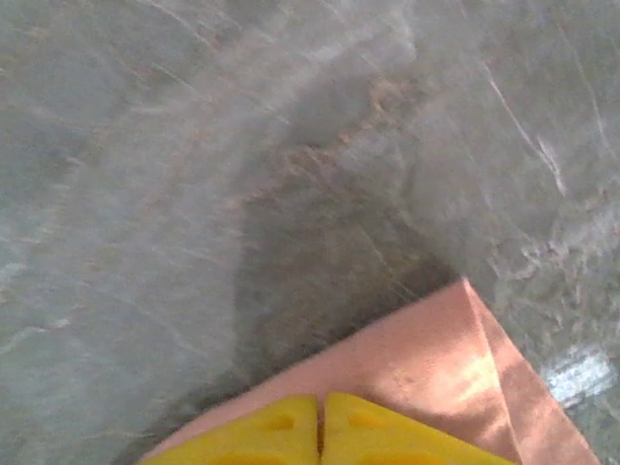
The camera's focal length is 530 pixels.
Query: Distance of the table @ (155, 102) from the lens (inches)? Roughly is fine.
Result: 4
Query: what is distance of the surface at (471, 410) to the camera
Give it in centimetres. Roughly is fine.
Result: 10
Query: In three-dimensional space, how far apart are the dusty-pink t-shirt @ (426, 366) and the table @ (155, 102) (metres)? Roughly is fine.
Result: 0.08
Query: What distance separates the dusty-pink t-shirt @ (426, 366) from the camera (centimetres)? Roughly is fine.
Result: 10
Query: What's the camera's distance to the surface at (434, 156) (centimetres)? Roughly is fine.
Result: 11
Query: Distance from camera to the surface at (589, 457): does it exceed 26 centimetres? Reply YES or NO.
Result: NO
